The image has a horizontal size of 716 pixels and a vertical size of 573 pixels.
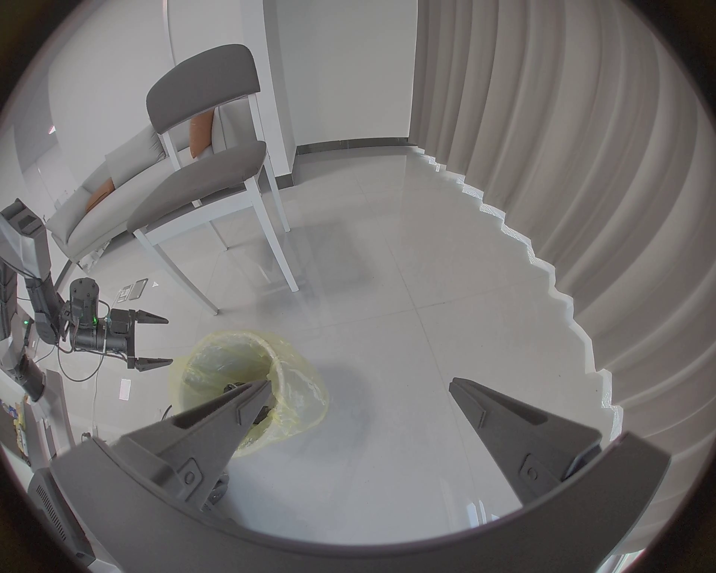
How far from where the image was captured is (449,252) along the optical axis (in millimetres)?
788

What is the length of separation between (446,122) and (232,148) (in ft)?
4.713

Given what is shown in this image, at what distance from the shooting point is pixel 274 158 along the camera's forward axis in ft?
3.397

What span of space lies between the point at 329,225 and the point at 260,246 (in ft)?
1.146

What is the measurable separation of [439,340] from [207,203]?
0.731 meters

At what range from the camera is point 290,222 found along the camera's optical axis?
95.5 cm

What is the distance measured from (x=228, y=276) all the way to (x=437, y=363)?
0.882 meters

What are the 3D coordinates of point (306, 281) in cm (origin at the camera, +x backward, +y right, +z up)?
(-71.8, -19.5, 1.9)

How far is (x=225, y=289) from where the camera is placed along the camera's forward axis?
2.331 ft

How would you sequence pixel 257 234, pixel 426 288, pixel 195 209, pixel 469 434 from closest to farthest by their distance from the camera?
pixel 195 209 → pixel 469 434 → pixel 426 288 → pixel 257 234

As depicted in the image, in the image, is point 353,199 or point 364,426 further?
point 353,199

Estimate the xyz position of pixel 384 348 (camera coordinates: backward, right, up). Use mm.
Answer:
(-558, 79, -184)

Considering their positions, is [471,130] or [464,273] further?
[471,130]

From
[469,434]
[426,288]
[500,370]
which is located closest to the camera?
[469,434]

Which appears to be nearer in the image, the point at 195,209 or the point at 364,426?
the point at 195,209

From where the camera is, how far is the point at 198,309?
2.144 ft

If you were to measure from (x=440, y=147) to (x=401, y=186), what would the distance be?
597mm

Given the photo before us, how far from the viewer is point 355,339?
580mm

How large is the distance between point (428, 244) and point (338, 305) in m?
0.486

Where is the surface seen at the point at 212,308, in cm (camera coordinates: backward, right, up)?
(-61.7, -54.6, -8.0)

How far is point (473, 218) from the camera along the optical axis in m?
0.952

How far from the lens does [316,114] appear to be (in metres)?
1.351

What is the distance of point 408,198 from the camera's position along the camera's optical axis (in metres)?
1.063
